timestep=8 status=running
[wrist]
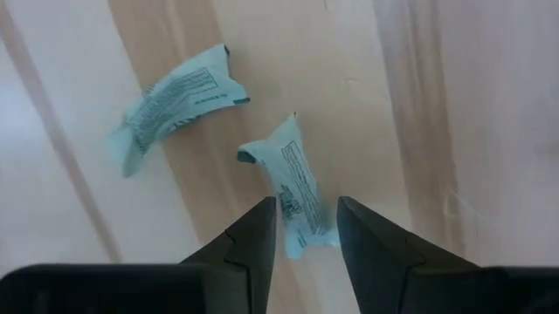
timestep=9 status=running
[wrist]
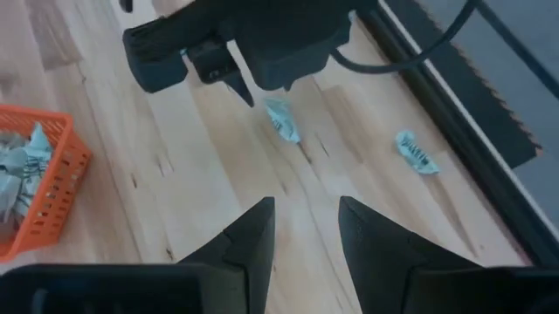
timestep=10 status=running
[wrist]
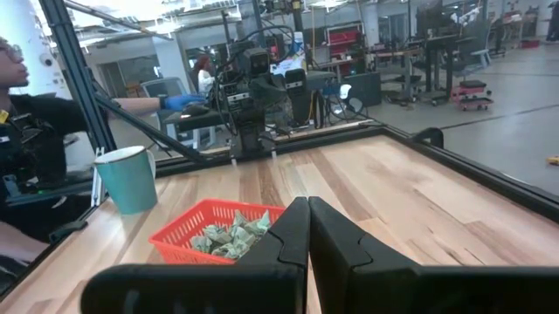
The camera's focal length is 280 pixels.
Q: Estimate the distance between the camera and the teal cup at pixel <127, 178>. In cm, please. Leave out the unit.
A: 54.1
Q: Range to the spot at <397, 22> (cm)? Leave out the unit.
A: 401.1
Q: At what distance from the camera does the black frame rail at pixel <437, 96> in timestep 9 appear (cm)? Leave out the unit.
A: 30.0
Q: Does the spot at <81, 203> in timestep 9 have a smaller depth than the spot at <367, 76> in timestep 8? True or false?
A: false
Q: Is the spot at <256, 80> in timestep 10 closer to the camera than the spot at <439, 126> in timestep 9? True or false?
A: false
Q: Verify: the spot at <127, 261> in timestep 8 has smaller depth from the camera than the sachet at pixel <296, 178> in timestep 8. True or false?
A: false
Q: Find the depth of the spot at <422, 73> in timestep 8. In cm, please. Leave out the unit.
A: 10.1
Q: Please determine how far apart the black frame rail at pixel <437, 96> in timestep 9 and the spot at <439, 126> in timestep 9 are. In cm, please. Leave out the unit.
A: 3.2
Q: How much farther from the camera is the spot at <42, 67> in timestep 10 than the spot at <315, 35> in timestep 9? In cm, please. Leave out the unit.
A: 330.3
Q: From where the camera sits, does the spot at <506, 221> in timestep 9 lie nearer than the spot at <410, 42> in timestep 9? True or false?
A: true
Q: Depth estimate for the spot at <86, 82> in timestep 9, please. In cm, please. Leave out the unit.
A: 29.8
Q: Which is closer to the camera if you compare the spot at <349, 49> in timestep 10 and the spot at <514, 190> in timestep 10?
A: spot at <514, 190> in timestep 10
